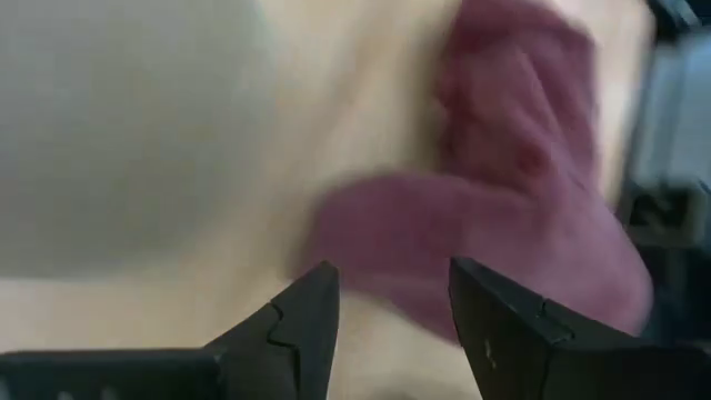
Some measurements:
What distance is pixel (288, 36) from the camera at?
Answer: 17.0 centimeters
Estimate the camera's range to pixel (360, 359).
Answer: 17.6 centimeters
More than 30 centimeters between the camera and pixel (486, 35)? True or false?
Answer: False
Would you say pixel (148, 168) lies more than 6 centimeters from where the camera is? True or false?
Answer: True
How much is the distance from pixel (148, 168) to pixel (344, 358)?
Answer: 12.1 centimeters
Could you figure out which of pixel (141, 76) and pixel (344, 358) is farther away?
Answer: Pixel (344, 358)
Tell me the distance from the viewpoint to pixel (110, 246).
Answer: 13.2 centimeters
Distance from pixel (486, 35) to pixel (360, 359)?
Answer: 16.3 centimeters
